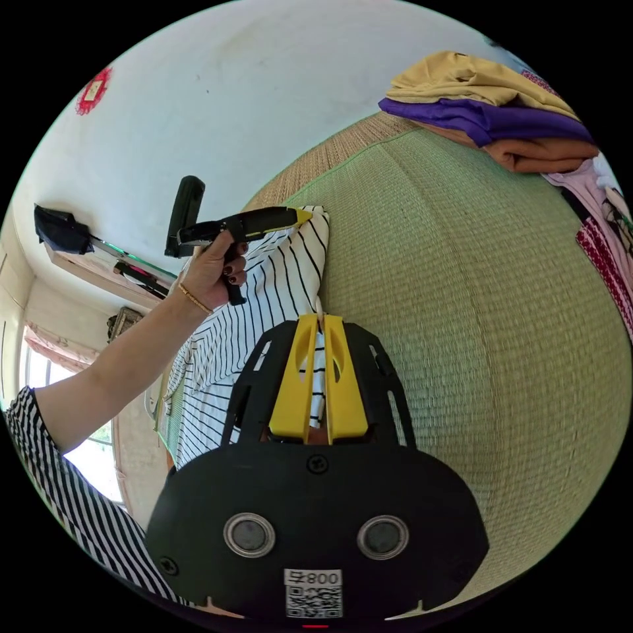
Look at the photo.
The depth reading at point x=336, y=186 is 32.3 cm.
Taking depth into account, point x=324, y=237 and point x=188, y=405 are 64.0 cm apart.
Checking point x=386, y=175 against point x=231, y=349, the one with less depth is point x=386, y=175.
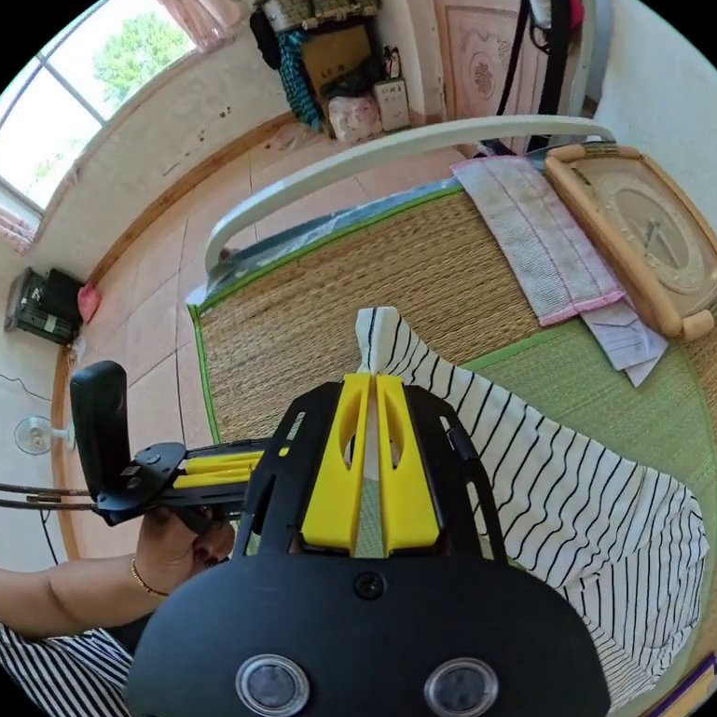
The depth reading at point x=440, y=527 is 5.7 cm.
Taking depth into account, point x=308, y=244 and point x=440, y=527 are 40.6 cm apart.
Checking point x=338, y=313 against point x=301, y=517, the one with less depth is point x=301, y=517.
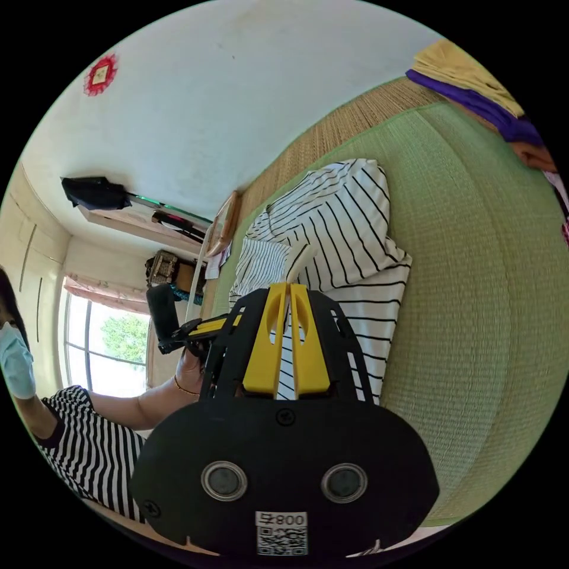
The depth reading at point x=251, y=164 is 78.1 cm.
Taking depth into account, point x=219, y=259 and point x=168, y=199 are 80.9 cm apart.
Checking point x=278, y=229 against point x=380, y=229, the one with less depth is point x=380, y=229.
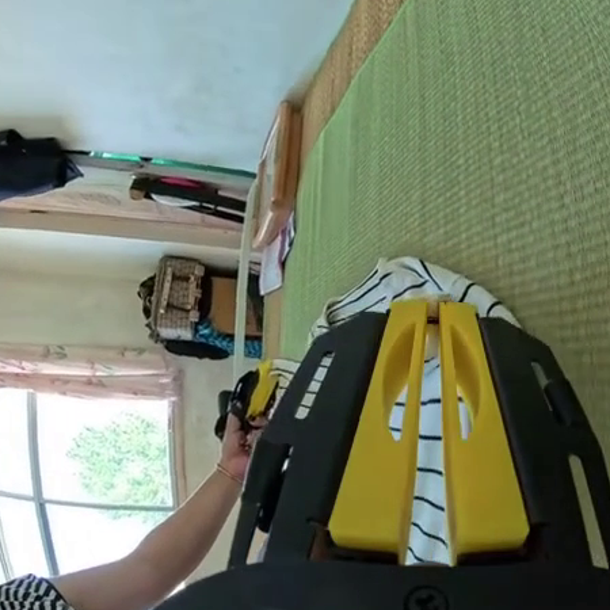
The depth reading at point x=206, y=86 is 114.4 cm.
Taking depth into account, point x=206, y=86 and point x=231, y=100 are 10.2 cm apart.
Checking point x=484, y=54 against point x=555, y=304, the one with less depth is point x=555, y=304.
